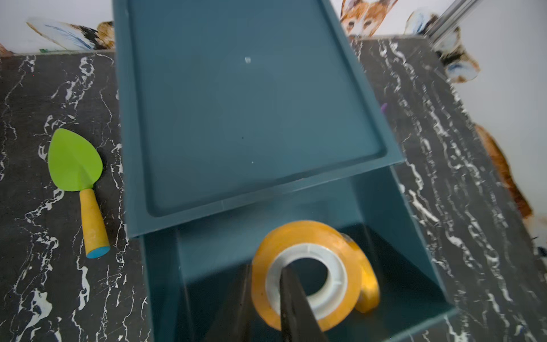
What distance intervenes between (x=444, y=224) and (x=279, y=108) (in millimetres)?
435

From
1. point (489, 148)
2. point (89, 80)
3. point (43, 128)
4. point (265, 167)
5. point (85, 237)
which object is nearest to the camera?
point (265, 167)

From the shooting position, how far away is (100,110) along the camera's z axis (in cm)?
35.0

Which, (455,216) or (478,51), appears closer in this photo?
(455,216)

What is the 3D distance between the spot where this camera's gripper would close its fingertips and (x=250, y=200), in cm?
3.9

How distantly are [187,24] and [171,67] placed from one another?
4.0 centimetres

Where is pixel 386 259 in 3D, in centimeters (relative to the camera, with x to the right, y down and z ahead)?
(11.0, 7.9, 17.6)

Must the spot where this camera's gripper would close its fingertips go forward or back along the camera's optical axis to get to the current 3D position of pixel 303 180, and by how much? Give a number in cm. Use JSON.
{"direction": "forward", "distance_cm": 2.7}

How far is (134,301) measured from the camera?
10.89 inches

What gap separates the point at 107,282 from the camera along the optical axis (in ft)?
0.92

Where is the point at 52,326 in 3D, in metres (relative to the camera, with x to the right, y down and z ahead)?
(-0.290, 0.202, 0.258)

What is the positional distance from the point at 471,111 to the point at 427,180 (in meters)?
0.28

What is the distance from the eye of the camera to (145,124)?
12.5 cm

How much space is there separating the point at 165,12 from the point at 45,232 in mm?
354

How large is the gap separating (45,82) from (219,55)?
0.43 meters

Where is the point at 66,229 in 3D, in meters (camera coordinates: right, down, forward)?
(-0.307, 0.089, 0.291)

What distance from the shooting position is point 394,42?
50.0 cm

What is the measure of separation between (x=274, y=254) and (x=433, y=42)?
0.77m

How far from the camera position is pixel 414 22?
0.52 metres

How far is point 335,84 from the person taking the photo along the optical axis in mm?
152

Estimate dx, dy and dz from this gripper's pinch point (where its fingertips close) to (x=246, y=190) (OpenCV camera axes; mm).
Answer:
(-13, -37, 25)

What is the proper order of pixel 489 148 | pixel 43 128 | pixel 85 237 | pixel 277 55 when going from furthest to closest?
pixel 489 148 > pixel 43 128 > pixel 85 237 > pixel 277 55

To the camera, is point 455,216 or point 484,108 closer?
point 455,216

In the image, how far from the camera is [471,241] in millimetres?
370

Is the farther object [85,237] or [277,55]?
[85,237]

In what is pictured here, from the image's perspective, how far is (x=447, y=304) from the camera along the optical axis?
127 millimetres

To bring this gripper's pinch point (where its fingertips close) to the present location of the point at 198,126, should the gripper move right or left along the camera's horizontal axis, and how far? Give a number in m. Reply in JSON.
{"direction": "left", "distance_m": 0.046}
